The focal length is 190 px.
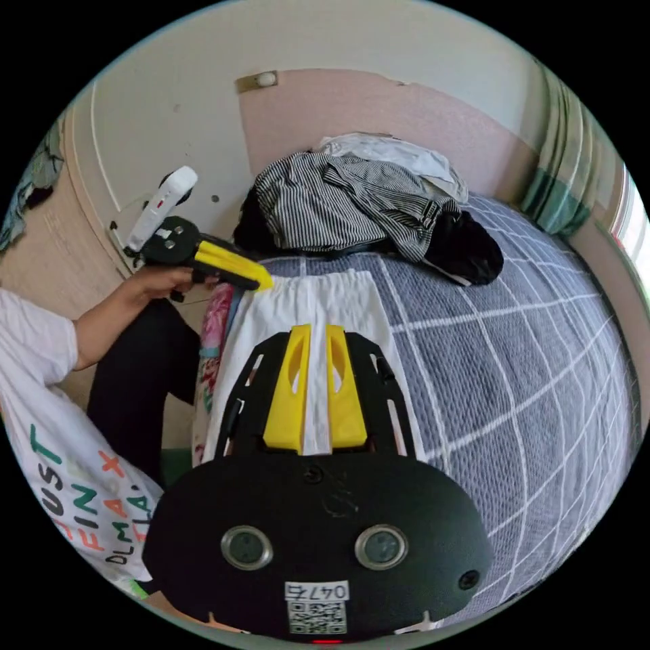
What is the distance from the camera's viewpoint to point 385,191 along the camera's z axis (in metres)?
0.325

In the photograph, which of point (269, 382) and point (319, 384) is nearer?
point (269, 382)

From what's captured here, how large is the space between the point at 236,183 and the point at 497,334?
125.2cm

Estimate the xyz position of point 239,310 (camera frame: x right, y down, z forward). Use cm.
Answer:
(-13.4, -2.9, 27.3)

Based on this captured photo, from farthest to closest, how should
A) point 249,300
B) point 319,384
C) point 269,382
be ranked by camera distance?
point 249,300
point 319,384
point 269,382

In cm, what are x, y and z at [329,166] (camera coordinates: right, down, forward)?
(0.6, -34.5, 31.9)

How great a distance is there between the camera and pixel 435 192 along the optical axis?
48.5 cm

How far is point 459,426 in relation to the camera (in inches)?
7.25

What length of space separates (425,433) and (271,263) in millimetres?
365

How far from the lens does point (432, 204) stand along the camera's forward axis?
30.5 cm

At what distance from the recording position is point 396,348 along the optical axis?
0.241m

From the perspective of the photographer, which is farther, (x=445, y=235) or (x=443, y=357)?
(x=445, y=235)

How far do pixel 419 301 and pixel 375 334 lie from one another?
0.342ft

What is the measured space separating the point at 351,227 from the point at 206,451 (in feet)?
1.260

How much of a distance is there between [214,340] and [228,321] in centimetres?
4.0

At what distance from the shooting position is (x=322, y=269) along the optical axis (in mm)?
331

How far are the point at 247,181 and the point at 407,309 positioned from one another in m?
1.089

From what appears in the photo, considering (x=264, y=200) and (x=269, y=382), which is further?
(x=264, y=200)

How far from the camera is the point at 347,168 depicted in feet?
1.055

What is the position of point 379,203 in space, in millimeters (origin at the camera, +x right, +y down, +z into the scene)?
(100, -239, 309)

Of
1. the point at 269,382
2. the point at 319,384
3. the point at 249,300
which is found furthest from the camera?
the point at 249,300

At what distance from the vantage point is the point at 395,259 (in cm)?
34.0

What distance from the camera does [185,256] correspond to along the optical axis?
7.27 inches
